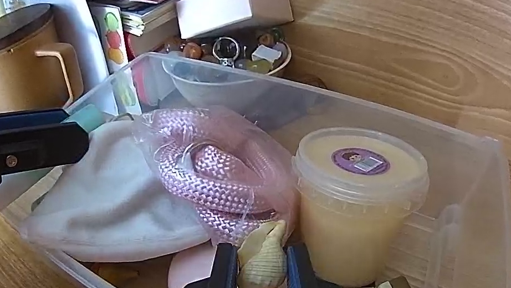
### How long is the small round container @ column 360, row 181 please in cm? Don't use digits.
Eight centimetres

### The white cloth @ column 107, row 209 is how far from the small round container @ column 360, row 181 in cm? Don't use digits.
Eleven centimetres

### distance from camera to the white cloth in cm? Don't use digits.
Fourteen centimetres

